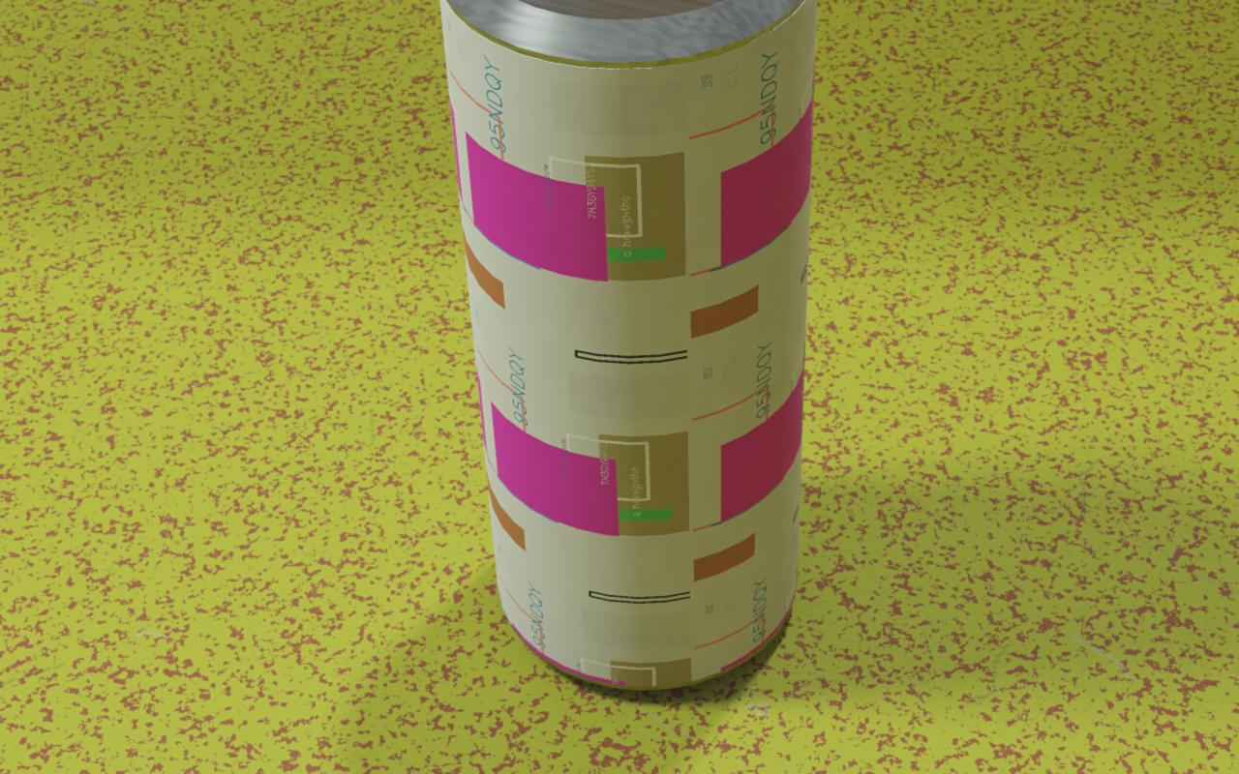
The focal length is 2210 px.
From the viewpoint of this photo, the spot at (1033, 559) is 39.9cm away.
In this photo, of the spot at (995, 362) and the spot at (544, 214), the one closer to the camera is the spot at (544, 214).
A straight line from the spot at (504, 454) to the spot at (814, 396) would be 9.9cm long.
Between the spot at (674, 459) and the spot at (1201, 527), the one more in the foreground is the spot at (674, 459).
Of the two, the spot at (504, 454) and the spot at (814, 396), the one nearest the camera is the spot at (504, 454).
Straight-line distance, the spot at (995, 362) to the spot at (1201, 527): 5.6cm.
